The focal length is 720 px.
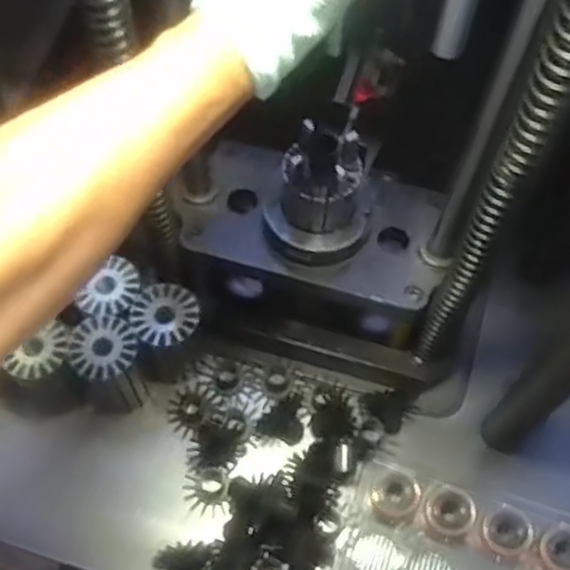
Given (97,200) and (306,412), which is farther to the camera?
(306,412)

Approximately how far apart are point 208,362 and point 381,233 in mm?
184

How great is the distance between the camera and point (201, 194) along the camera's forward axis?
0.57m

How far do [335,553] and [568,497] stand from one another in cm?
24.2

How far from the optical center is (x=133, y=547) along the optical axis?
54.1 centimetres

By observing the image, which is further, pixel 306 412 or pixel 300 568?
pixel 306 412

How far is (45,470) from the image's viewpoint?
57.5cm

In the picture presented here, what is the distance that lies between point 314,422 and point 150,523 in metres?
0.16

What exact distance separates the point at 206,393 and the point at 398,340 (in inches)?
6.63

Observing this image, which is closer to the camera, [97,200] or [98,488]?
[97,200]

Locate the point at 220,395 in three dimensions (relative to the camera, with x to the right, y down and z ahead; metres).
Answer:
(-0.057, 0.097, 0.605)

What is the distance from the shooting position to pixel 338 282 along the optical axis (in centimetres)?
54.0

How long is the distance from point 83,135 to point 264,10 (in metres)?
0.09

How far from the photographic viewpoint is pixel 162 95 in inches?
12.19

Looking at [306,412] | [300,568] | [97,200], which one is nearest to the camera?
[97,200]

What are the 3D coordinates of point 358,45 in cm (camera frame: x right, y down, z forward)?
(6.3, -20.4, 67.3)

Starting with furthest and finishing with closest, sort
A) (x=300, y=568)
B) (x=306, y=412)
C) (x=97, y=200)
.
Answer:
(x=306, y=412) > (x=300, y=568) > (x=97, y=200)

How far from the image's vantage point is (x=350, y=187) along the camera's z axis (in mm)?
502

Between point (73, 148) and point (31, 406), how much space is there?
1.221 feet

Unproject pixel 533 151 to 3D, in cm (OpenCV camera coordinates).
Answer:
(12.3, -6.3, 37.7)

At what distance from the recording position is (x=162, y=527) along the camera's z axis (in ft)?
1.81

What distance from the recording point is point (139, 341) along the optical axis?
54.6 centimetres

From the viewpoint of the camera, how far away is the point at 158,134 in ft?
1.00
